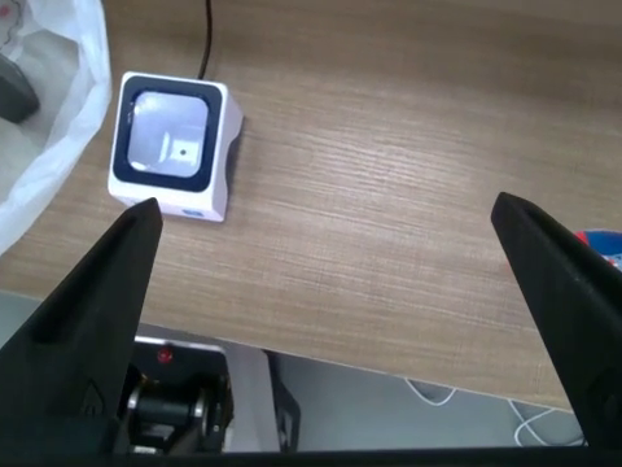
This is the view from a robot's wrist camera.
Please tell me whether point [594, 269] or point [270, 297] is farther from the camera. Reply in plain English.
Of point [594, 269] and point [270, 297], the more distant from the viewpoint is point [270, 297].

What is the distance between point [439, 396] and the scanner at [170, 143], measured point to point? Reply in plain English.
distance from point [439, 396] to the scanner at [170, 143] is roughly 102.8 cm

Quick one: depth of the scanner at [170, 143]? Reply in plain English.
The scanner at [170, 143] is at a depth of 35.1 cm.

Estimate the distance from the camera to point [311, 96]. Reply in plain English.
The depth of point [311, 96] is 42.0 cm.

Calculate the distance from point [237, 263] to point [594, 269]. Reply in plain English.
Taking depth into account, point [237, 263] and point [594, 269] are 33.7 cm apart.

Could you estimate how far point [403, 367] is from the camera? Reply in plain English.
The camera depth at point [403, 367] is 39.4 cm.

